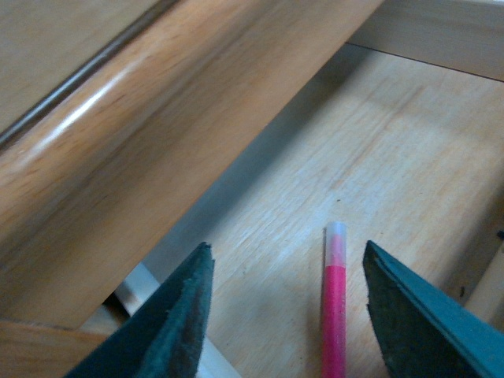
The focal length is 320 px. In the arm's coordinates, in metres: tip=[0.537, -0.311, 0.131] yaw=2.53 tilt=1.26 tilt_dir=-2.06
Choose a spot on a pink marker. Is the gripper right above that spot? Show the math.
Pink marker: pixel (335, 316)
Going straight down, the gripper lands at: (339, 364)
Error right in the image ≈ 0.003 m
Error up in the image ≈ 0.031 m
Image right, in the arm's axes = (cos(yaw), sin(yaw)) = (cos(2.53), sin(2.53)) = (-0.819, 0.574)
Image up, in the arm's axes = (-sin(yaw), cos(yaw)) = (-0.574, -0.819)
Move = error right × image right + error up × image up = 0.003 × (-0.819, 0.574) + 0.031 × (-0.574, -0.819) = (-0.020, -0.024) m
Goal = tip + move = (0.537, -0.311) + (-0.020, -0.024) = (0.517, -0.335) m
Length of the move = √((-0.020)² + (-0.024)²) = 0.031 m
Lined up (within 0.02 m)? 0.031 ≥ 0.02, so no
